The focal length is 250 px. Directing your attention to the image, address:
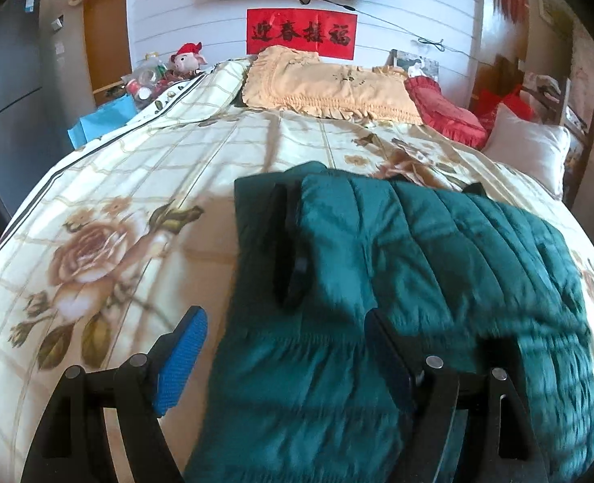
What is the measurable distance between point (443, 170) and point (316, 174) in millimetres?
394

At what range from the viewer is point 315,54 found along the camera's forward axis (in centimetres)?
90.0

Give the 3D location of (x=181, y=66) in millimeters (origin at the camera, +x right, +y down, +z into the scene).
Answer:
(-517, -813, 847)

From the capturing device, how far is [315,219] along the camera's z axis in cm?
15.7

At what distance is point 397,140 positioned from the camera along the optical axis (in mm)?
531

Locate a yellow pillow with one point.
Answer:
(329, 86)

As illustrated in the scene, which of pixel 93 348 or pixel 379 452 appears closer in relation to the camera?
pixel 379 452

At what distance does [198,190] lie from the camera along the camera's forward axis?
0.33 metres

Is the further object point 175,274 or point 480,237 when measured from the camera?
point 175,274

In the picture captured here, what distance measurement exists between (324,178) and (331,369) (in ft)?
0.45

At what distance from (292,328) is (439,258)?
11.5 centimetres

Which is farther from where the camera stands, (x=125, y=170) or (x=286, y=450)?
(x=125, y=170)

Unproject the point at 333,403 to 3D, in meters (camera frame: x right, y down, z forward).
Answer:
(0.023, 0.097, 0.127)

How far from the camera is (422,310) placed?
134mm

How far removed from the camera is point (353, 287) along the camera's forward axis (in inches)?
5.40

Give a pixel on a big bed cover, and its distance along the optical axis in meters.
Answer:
(135, 212), 0.297 meters

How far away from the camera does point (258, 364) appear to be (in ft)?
0.47

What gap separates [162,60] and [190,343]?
1.41 metres

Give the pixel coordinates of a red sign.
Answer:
(301,32)

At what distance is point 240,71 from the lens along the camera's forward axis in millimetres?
805
